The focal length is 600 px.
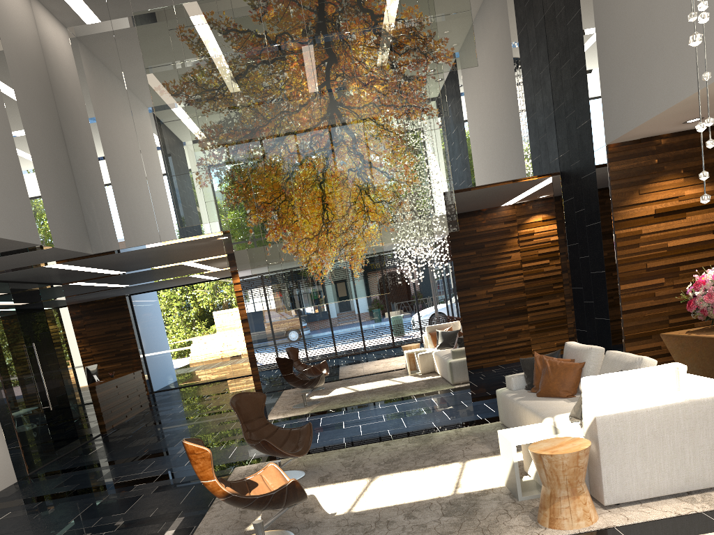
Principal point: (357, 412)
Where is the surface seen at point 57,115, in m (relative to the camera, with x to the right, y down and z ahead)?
(-3.71, -3.68, 7.45)

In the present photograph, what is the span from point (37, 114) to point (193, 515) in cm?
507

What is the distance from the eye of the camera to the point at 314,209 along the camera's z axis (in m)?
6.88

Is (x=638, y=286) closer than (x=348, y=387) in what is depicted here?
Yes

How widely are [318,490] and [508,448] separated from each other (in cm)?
190

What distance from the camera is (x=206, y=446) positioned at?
27.9ft

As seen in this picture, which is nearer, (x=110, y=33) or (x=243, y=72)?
(x=243, y=72)

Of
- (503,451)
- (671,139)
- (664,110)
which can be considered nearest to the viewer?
(503,451)

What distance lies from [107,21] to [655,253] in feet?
23.0

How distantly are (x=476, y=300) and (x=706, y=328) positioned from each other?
5031 mm

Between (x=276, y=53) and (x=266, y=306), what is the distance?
2.90 m

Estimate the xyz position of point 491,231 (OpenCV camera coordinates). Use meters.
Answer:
(2.40, -3.21, 10.71)

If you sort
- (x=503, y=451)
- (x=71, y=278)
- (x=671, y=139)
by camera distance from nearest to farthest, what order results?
1. (x=503, y=451)
2. (x=671, y=139)
3. (x=71, y=278)

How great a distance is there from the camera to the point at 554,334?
1106 centimetres

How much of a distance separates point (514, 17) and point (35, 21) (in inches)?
230

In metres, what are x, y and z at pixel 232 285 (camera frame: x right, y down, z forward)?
(-3.48, -3.54, 16.80)

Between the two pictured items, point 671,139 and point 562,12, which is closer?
point 671,139

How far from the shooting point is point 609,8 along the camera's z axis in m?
5.85

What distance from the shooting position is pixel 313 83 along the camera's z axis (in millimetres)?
6638

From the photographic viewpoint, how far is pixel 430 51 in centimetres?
660

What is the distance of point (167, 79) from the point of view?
260 inches

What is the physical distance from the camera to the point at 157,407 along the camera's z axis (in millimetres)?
13676

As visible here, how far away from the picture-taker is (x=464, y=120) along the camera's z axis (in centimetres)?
761
